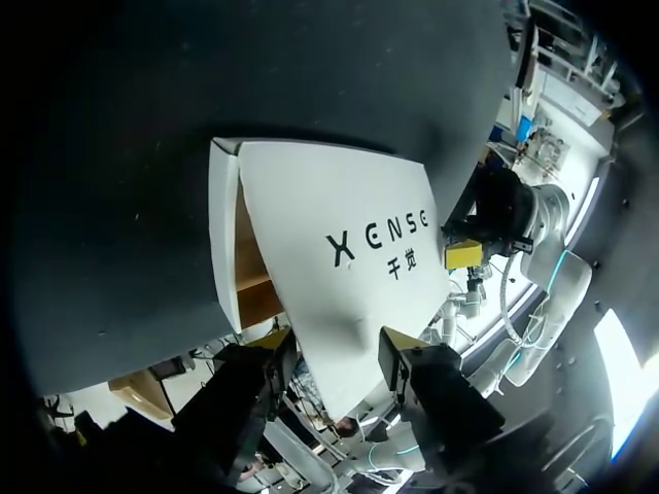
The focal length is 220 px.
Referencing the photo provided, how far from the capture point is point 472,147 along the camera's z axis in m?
0.409

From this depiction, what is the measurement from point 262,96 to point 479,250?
0.856 feet

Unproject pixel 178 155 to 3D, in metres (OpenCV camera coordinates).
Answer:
(-0.086, -0.053, 0.083)

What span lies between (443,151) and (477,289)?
1265mm

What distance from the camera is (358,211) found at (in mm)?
131

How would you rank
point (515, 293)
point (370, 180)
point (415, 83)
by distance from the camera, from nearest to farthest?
point (370, 180) → point (415, 83) → point (515, 293)

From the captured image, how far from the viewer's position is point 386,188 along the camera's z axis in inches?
6.19

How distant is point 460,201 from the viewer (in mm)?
964

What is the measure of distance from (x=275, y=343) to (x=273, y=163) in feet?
0.265

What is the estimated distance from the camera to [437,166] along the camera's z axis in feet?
1.048

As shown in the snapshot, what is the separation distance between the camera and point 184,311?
147 millimetres

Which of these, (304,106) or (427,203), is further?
(427,203)

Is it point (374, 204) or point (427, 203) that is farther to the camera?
point (427, 203)

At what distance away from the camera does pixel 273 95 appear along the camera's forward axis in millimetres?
99

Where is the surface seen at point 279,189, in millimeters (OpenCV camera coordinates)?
(-27, -29, 92)

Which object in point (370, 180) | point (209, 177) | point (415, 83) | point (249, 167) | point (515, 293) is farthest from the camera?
point (515, 293)

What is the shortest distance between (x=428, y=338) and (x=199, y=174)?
5.999ft

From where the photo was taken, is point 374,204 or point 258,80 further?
point 374,204

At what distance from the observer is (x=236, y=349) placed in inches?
3.21

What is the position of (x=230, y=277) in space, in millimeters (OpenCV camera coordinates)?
(-62, 13, 113)

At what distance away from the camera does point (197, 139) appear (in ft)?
0.282

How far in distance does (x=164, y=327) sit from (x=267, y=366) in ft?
0.460

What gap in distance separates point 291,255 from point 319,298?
1.06 inches
